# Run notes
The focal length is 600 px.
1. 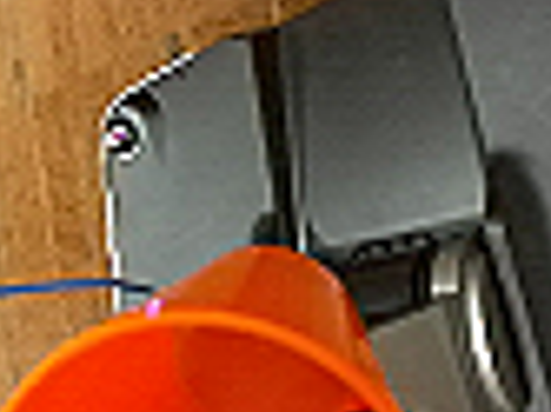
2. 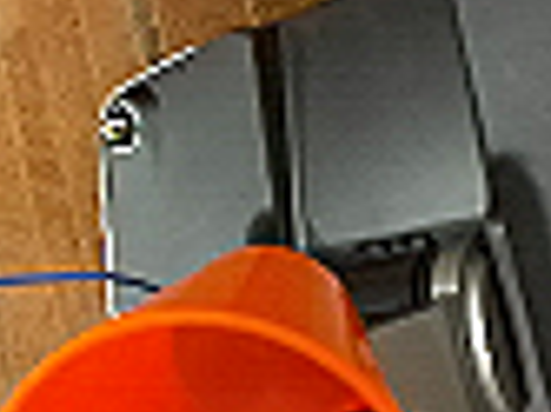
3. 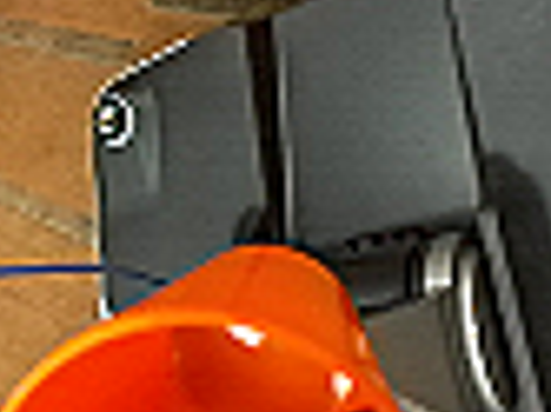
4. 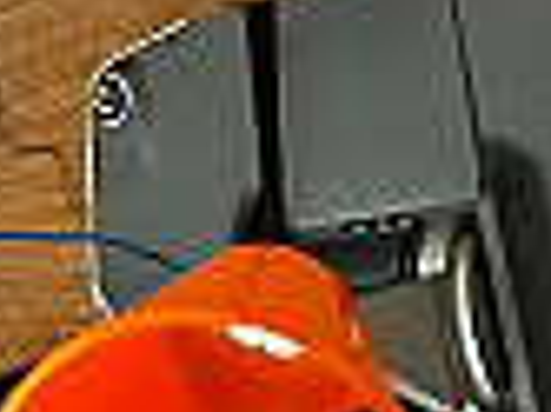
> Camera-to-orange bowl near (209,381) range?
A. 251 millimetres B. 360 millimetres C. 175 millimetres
C
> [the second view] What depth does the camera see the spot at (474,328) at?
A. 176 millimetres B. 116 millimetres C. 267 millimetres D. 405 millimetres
D
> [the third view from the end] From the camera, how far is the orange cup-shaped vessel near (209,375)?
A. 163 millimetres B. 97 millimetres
A
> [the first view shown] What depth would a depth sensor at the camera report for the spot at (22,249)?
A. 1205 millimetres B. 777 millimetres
A
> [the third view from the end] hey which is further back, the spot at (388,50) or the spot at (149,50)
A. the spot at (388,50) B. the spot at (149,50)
B
